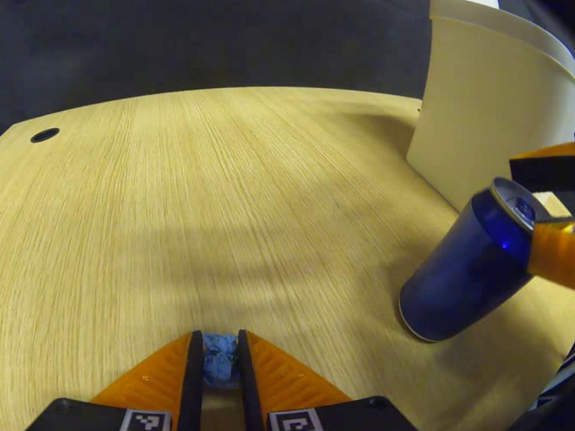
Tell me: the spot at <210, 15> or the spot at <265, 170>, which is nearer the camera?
the spot at <265, 170>

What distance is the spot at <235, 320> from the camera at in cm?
approximately 16.5 centimeters

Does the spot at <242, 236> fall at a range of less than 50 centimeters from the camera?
yes

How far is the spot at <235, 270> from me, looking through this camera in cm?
approximately 19.5 centimeters

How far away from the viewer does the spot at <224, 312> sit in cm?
approximately 16.7 centimeters

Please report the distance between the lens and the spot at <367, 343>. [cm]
approximately 17.3 centimeters

